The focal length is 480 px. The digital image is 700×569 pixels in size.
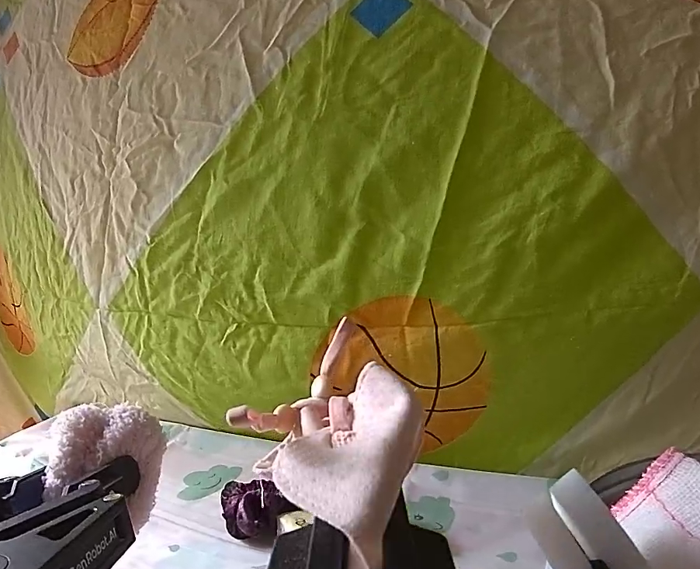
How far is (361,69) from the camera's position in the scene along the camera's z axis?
338 millimetres

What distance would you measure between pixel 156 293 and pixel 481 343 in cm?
29.7

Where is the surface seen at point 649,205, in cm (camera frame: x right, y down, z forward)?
(20.7, -6.4, 28.4)

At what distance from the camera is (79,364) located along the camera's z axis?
512 mm

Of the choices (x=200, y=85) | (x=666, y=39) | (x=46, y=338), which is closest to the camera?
(x=666, y=39)

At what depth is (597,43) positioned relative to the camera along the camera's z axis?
0.28 meters

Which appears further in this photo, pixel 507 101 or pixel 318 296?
pixel 318 296

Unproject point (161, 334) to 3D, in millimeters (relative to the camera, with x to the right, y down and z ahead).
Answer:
(-183, 44, 437)

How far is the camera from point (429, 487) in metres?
0.36

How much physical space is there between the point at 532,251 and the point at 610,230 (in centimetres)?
5.9

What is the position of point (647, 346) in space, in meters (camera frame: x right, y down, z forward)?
(0.225, 0.038, 0.309)

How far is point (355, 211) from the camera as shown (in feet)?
1.16

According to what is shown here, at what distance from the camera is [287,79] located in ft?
1.18

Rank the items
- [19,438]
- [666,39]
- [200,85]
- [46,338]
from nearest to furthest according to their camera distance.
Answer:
[666,39] → [200,85] → [19,438] → [46,338]

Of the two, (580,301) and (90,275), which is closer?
(580,301)

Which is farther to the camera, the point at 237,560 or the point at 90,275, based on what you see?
the point at 90,275

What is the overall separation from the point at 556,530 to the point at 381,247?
0.818 feet

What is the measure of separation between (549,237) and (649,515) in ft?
0.63

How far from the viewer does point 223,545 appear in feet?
0.94

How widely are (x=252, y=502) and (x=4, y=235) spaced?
1.718 ft

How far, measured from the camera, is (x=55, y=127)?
459 mm

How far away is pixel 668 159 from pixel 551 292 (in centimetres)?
13.4

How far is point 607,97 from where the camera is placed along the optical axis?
283mm
